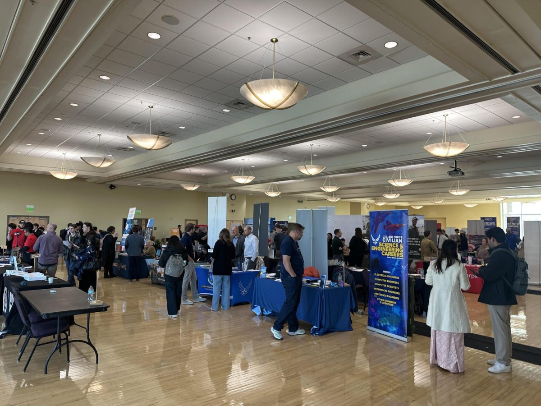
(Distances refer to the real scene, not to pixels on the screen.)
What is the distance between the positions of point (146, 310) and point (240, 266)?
1966 millimetres

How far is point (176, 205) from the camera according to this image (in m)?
19.4

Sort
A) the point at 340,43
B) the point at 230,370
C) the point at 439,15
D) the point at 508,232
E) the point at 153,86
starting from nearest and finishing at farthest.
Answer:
the point at 439,15, the point at 230,370, the point at 340,43, the point at 153,86, the point at 508,232

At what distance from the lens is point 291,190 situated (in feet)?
62.3

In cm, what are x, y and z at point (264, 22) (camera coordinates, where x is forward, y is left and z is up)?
(436, 7, 216)

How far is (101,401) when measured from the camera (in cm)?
327

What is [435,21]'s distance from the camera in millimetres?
3361

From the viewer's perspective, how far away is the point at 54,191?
15398mm

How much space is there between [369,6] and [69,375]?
182 inches

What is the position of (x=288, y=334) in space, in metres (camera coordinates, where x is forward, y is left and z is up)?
(5.38, -0.26, -1.94)

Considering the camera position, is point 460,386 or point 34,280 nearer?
point 460,386

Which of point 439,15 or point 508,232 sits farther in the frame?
point 508,232

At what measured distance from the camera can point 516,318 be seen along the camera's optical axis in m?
6.84

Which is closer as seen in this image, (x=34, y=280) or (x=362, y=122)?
(x=34, y=280)

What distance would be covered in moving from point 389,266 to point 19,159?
1303cm

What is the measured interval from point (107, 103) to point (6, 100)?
6.00 feet

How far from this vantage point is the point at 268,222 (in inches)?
404

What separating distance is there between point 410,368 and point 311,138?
488 centimetres

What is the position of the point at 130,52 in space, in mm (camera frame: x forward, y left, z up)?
(5148, 1981, 2128)

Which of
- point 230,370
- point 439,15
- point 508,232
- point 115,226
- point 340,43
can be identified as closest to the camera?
point 439,15

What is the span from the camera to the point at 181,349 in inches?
185

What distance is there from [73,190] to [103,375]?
1410cm

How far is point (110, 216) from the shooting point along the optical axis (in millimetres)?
16969
